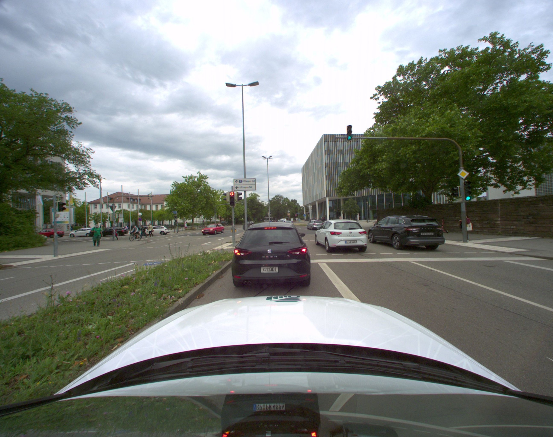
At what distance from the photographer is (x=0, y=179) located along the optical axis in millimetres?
17690

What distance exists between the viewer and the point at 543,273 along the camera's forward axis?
17.4 ft

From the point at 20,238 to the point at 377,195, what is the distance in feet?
231

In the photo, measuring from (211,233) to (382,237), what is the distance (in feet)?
77.2

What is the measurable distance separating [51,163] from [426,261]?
36159mm

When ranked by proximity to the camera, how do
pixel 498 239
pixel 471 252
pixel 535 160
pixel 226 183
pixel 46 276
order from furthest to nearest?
pixel 535 160, pixel 226 183, pixel 498 239, pixel 471 252, pixel 46 276

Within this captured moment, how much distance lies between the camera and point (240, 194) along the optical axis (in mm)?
11871

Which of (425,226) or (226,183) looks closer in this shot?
(425,226)

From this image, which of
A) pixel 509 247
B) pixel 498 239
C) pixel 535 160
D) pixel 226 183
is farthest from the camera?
pixel 535 160

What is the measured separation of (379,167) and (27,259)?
22.6m

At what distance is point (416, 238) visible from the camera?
8.57 meters

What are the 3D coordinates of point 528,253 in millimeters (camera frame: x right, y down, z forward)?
(9469, 1352, 7890)

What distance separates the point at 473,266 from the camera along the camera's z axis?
20.1 ft

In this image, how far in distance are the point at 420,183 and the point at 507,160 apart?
7.45 metres

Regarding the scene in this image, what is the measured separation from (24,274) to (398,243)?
49.0 feet

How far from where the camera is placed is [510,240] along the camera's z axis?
1100cm

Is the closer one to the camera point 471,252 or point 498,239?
point 471,252

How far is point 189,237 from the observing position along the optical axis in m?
24.3

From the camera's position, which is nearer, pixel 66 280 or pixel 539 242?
pixel 66 280

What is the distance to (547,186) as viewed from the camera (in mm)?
33748

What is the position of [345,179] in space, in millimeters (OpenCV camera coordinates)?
(6738, -3876, 21313)

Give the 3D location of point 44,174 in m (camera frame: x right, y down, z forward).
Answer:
(-24.63, -4.41, 21.60)

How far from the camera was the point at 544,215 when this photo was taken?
1104 cm
